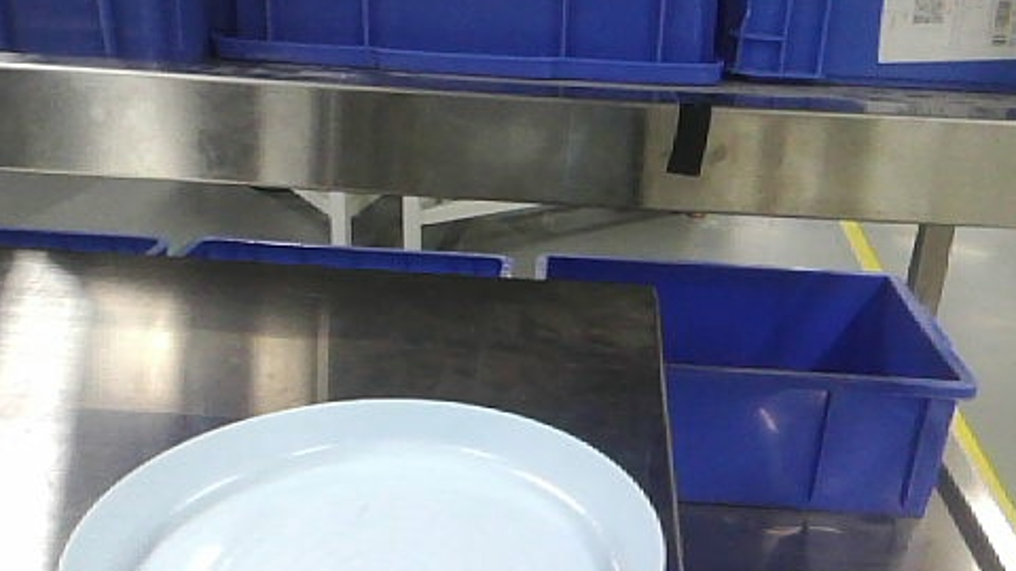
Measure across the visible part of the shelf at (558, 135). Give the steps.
Physical size ≈ 5.7 cm
Edge pixels: (555, 201), (561, 98)
Size in pixels = √((561 - 555)² + (201 - 98)²) = 103 px
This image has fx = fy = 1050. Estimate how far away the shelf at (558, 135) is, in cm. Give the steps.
Distance from the camera = focal length · physical size / size in pixels = 1050 · 5.7 / 103 = 58.1 cm
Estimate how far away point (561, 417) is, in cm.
46.1
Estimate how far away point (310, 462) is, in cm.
41.0
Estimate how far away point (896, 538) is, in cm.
110.5
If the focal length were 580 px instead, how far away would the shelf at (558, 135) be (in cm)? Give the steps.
Distance from the camera = focal length · physical size / size in pixels = 580 · 5.7 / 103 = 32.1 cm
